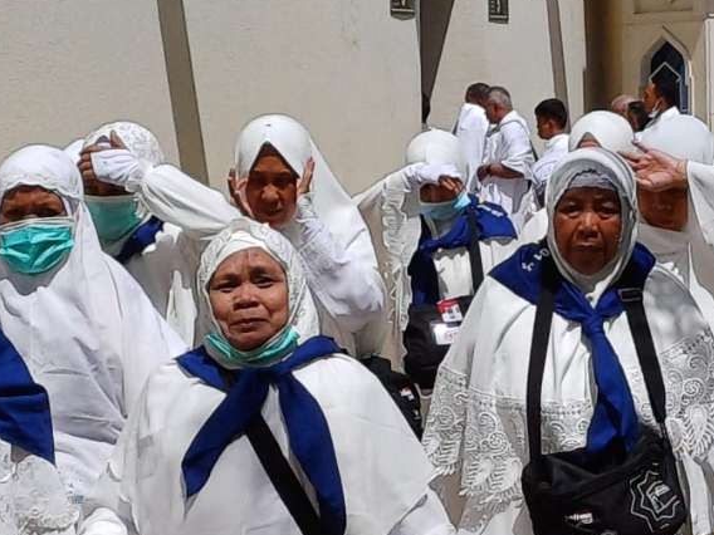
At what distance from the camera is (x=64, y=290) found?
533 centimetres

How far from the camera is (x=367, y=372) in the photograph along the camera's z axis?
13.8 feet

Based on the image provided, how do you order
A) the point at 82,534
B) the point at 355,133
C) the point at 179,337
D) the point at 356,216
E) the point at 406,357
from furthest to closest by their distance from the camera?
the point at 355,133 > the point at 406,357 > the point at 356,216 > the point at 179,337 > the point at 82,534

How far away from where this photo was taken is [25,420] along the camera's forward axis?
168 inches

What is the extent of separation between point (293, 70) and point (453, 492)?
340 inches

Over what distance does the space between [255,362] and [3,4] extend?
6.40 meters

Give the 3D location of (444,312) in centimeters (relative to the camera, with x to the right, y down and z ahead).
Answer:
(37, 19, 929)

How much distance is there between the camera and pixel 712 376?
500 cm

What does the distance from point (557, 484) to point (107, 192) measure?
2.27 m

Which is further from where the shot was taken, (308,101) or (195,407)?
(308,101)

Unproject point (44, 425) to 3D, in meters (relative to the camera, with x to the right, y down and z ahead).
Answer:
(-0.61, 0.31, 4.30)

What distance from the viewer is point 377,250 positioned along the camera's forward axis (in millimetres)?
10039

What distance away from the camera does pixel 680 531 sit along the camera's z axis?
5.10 meters

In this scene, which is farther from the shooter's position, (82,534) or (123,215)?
(123,215)

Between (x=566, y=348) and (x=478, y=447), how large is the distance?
0.30 metres

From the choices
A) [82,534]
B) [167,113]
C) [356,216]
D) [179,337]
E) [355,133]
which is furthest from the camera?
[355,133]

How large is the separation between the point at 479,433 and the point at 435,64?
1348cm

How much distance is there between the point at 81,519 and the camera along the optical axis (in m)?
4.37

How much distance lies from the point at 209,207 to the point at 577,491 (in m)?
1.79

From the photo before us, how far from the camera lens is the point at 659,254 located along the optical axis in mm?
5866

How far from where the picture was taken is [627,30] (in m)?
22.5

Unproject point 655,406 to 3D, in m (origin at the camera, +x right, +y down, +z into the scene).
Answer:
(0.66, 0.31, 4.88)
